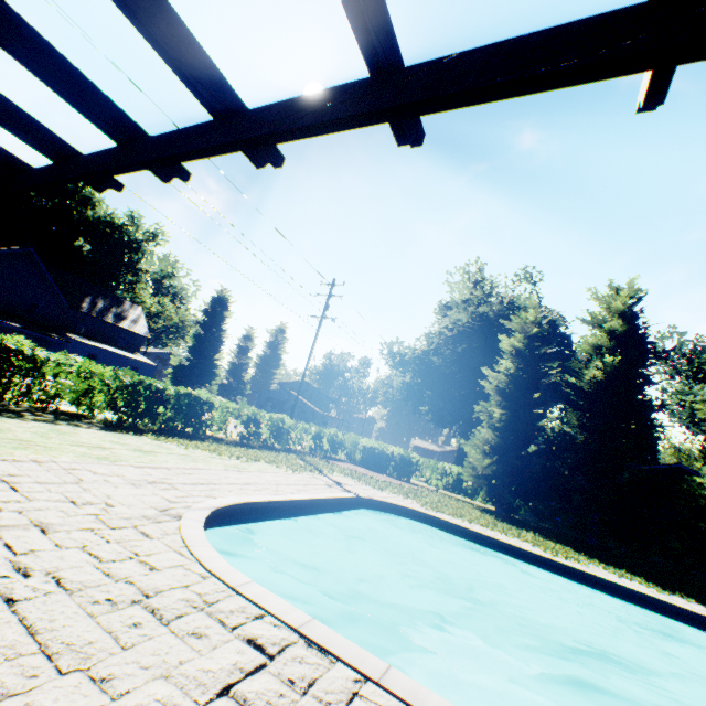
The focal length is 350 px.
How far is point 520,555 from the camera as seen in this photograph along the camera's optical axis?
35.8ft

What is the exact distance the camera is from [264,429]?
1992 cm

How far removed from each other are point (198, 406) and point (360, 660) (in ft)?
43.9

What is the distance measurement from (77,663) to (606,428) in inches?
795

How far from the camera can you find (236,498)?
23.4 feet

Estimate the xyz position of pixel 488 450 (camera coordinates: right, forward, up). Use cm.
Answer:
(782, 2044, -565)

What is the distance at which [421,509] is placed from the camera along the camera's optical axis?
13.1 meters

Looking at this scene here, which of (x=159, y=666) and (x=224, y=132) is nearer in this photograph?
(x=224, y=132)

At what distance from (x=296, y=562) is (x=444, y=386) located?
27.3m

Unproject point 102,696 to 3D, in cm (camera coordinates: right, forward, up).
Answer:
(-150, 211, -205)

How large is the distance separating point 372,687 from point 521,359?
2025 centimetres

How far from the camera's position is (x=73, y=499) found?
486 cm

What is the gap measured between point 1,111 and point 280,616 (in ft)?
14.5

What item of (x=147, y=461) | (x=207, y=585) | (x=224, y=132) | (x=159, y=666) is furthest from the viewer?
(x=147, y=461)

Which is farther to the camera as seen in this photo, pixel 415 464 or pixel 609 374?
pixel 415 464

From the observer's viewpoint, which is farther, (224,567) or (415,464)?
(415,464)

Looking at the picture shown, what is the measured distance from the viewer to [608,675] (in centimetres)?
930

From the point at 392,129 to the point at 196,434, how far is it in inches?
648

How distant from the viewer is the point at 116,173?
6.44 ft

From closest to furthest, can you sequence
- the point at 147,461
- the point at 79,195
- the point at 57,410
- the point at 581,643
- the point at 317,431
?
1. the point at 147,461
2. the point at 581,643
3. the point at 57,410
4. the point at 317,431
5. the point at 79,195

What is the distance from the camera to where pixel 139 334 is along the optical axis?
47.8 m

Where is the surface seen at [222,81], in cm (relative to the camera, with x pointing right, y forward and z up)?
(-57, 155, 119)

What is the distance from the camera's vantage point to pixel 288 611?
139 inches
